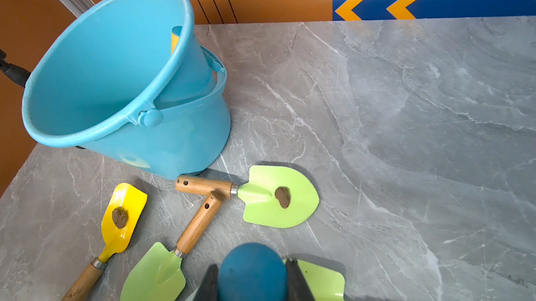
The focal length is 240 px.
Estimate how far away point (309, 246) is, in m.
0.277
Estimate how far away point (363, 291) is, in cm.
24.5
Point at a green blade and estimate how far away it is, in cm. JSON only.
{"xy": [144, 290], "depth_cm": 30.7}
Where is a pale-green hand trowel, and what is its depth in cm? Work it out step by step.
Position in the image: (279, 195)
Opposite edges: (177, 179), (318, 203)
Apparent span = √((318 - 177)² + (203 - 179)²) = 143 px
Real span ≈ 19.1 cm
Distance from the camera = focal length × real span / apparent span = 240 × 19.1 / 143 = 32.1 cm
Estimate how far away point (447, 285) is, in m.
0.229
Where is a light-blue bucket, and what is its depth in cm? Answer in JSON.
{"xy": [120, 98], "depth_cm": 36.1}
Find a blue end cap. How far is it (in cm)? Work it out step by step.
Position in the image: (251, 274)
Opposite edges: (218, 284), (286, 282)
Apparent span = √((286 - 218)² + (284 - 282)²) = 68 px
Real span ≈ 2.3 cm
Distance from the camera = focal length × real span / apparent span = 240 × 2.3 / 68 = 8.1 cm
